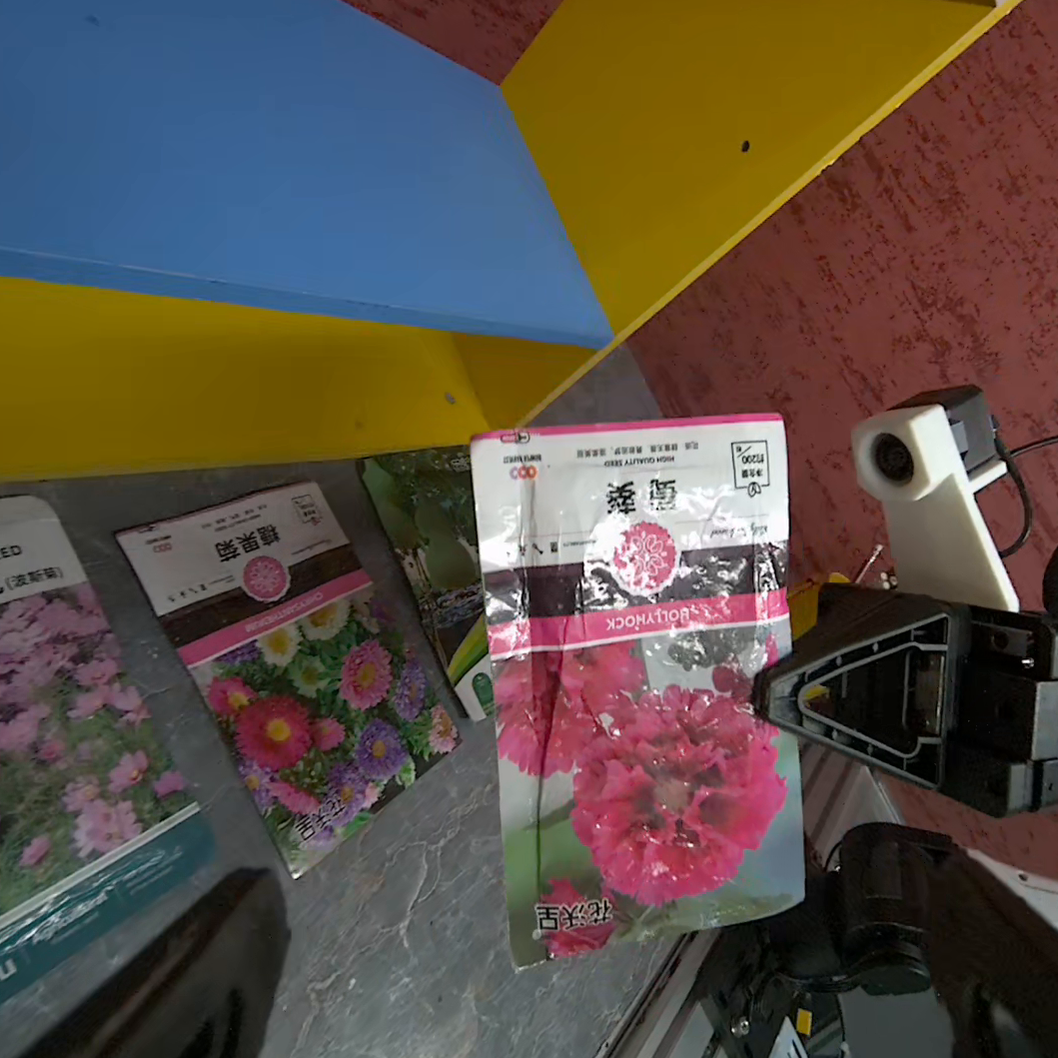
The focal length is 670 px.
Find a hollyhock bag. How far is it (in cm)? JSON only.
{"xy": [633, 521], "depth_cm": 22.4}
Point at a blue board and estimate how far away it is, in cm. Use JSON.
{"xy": [54, 100], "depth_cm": 22.6}
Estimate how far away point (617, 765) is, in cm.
22.8
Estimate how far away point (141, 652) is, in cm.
30.5
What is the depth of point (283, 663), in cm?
34.8
